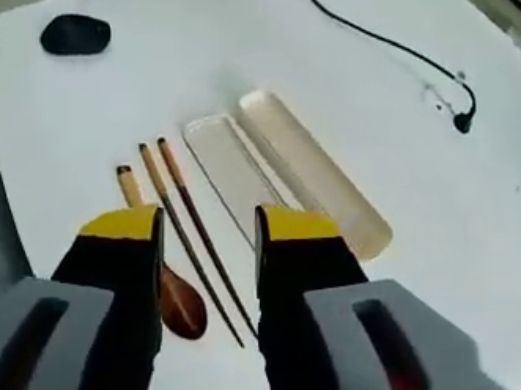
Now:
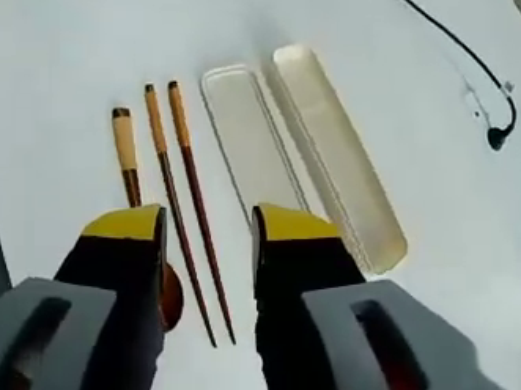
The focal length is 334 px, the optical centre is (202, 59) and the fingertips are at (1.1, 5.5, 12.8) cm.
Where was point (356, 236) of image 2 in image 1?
[343, 234]
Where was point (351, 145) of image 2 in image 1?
[322, 161]
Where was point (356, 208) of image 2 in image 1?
[338, 211]
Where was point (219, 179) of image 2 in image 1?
[214, 208]
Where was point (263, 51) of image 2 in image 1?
[230, 98]
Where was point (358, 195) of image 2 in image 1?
[337, 200]
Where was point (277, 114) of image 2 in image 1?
[252, 146]
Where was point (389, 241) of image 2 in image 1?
[376, 233]
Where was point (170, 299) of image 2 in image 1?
[196, 314]
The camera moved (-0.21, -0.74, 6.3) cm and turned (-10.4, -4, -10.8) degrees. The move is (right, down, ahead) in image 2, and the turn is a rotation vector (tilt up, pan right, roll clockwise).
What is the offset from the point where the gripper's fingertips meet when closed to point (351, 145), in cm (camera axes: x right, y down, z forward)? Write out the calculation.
In image 1: (322, 161)
Lens distortion: too large to triangulate
Depth ≈ 28.4 cm
Right of the camera ≈ 13.9 cm
Down from the camera ≈ 8.1 cm
Offset = (right, down, depth) - fingertips = (13.9, 8.1, 28.4) - (1.1, 5.5, 12.8) = (12.8, 2.6, 15.6) cm
Is that point where the fingertips would close? no
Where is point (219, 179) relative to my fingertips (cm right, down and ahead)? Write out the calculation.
In image 1: (214, 208)
Lens distortion: too large to triangulate
Depth ≈ 26.4 cm
Right of the camera ≈ 1.4 cm
Down from the camera ≈ 10.0 cm
Offset = (right, down, depth) - fingertips = (1.4, 10.0, 26.4) - (1.1, 5.5, 12.8) = (0.3, 4.5, 13.6) cm
Is that point where the fingertips would close? no
